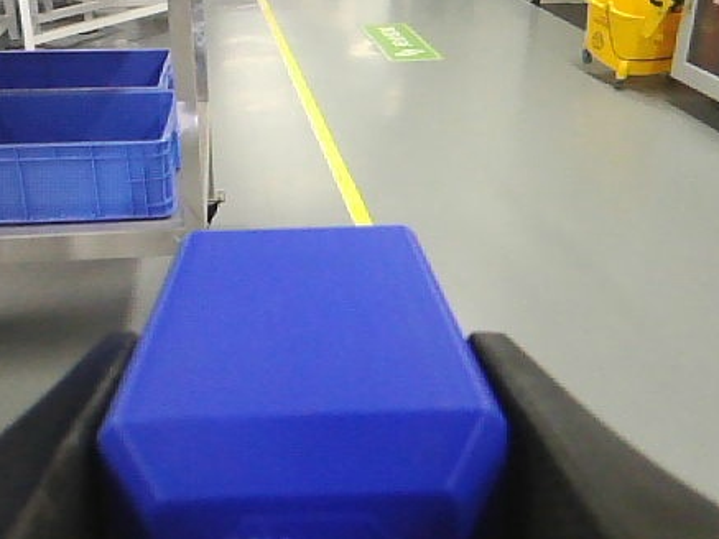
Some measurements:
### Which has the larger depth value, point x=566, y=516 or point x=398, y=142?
point x=398, y=142

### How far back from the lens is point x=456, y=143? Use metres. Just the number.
2.89

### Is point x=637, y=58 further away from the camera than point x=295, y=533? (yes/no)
yes

